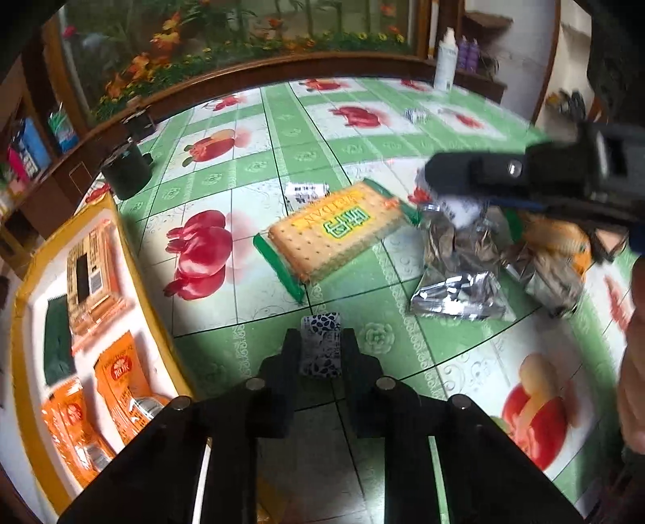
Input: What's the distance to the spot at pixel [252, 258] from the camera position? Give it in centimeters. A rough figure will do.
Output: 17 centimeters
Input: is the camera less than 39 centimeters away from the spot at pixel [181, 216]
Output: Yes
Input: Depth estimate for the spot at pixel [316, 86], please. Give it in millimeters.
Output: 394 millimeters
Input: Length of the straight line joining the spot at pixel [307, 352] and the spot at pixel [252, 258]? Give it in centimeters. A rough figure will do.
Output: 8 centimeters
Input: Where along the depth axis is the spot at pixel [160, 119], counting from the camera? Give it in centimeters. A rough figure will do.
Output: 38 centimeters
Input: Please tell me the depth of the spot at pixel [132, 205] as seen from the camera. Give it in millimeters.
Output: 223 millimeters
